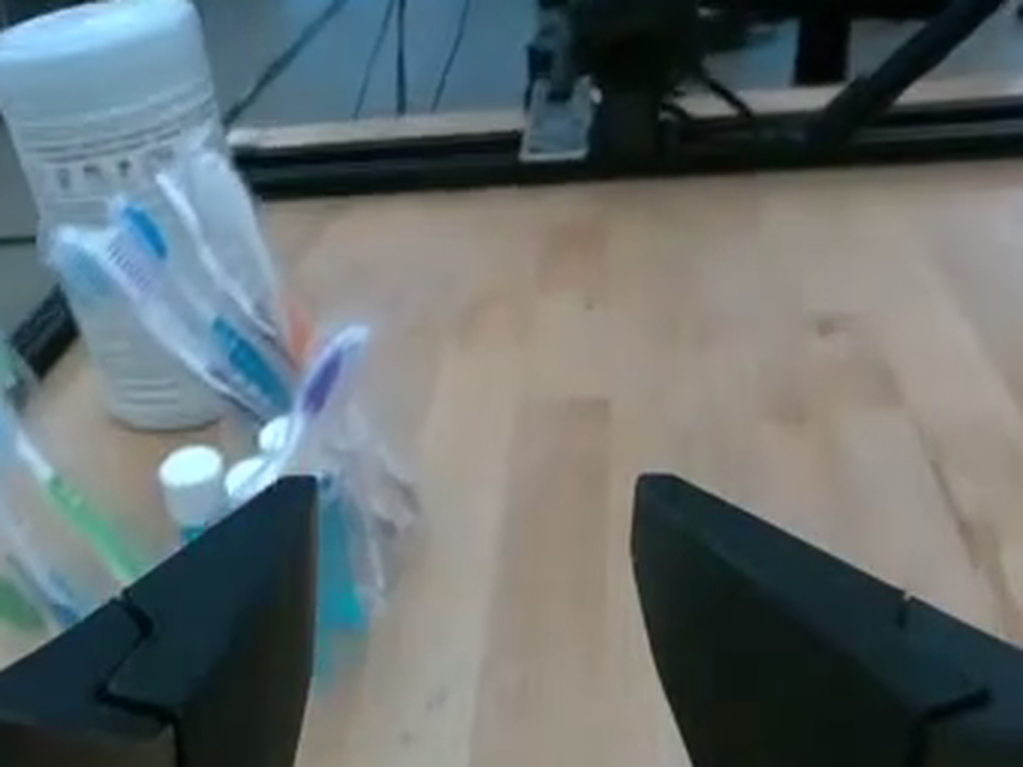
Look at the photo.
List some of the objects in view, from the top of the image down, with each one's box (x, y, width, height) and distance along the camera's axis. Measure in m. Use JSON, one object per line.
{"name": "wrapped toothbrush", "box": [42, 199, 253, 225], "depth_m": 0.356}
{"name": "wrapped toothbrush", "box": [232, 325, 186, 307], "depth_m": 0.399}

